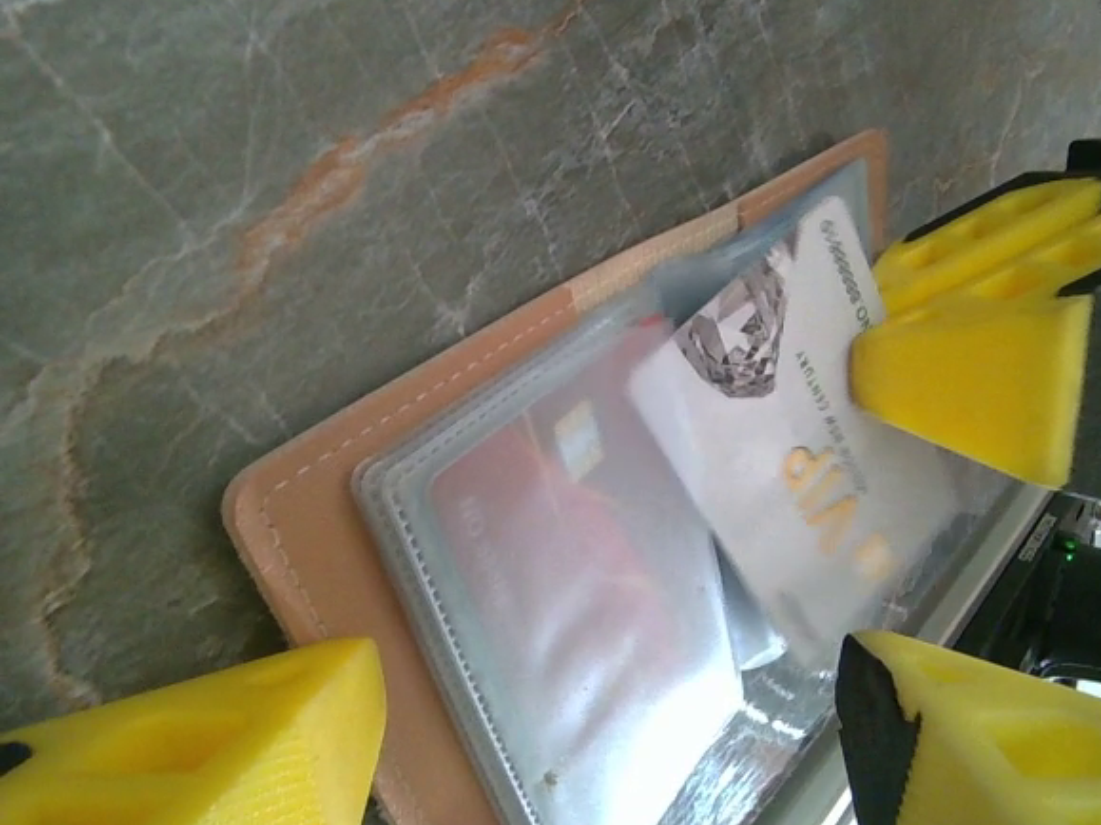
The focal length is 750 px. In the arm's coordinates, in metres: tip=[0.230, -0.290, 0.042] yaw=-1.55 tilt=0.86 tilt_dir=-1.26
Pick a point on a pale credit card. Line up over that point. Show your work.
Pale credit card: pixel (822, 498)
Where the gripper would land: (513, 622)
Gap right in the picture ~ 0.070 m
Gap up in the picture ~ 0.001 m
Picture right, in the arm's axes = (cos(yaw), sin(yaw)) = (cos(-1.55), sin(-1.55)) = (0.021, -1.000)
Picture up, in the arm's axes = (-sin(yaw), cos(yaw)) = (1.000, 0.021)
Move = gap right * picture right + gap up * picture up = 0.070 * (0.021, -1.000) + 0.001 * (1.000, 0.021) = (0.002, -0.070) m
Goal = tip + move = (0.230, -0.290) + (0.002, -0.070) = (0.232, -0.360) m
Distance to move = sqrt(0.002**2 + (-0.070)**2) = 0.070 m
Lined up before the move (within 0.02 m)? 0.070 >= 0.02, so no
